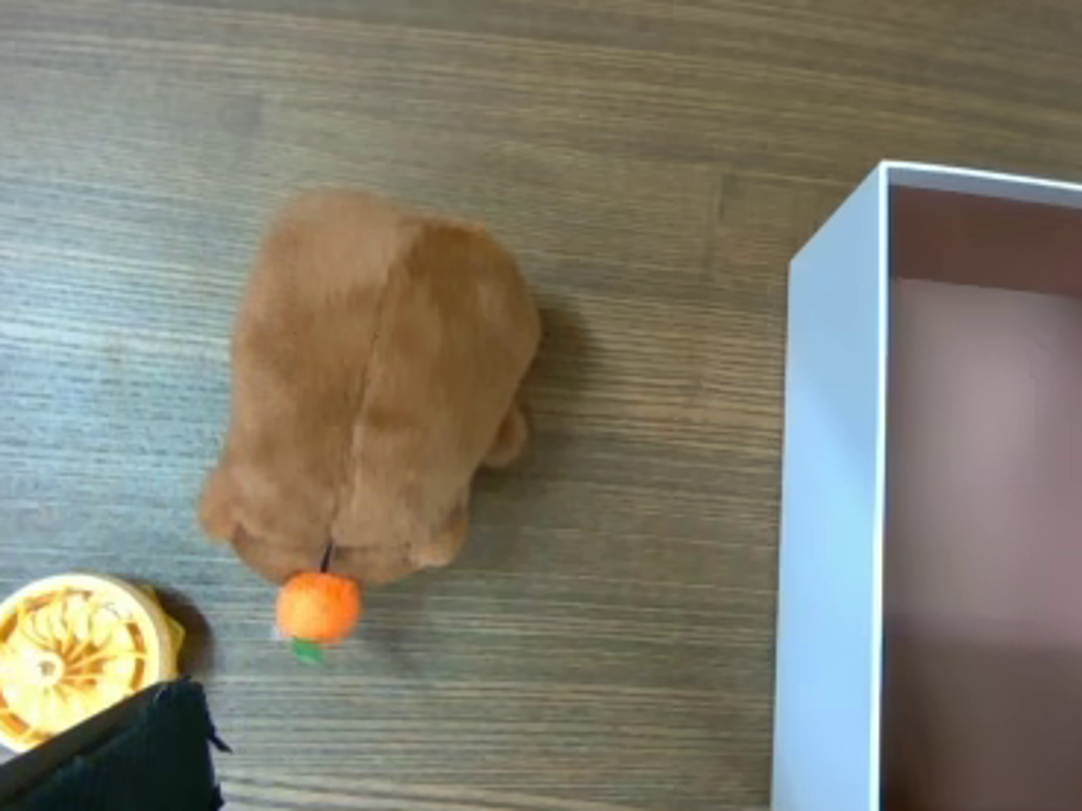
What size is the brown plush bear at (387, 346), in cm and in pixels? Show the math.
Actual span ≈ 9.9 cm
Edge pixels: (340, 570), (417, 211)
Span in the image = √((417 − 340)² + (570 − 211)²) = 367 px
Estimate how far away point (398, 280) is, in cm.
23.8
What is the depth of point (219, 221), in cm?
31.9
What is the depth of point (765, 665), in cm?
32.1
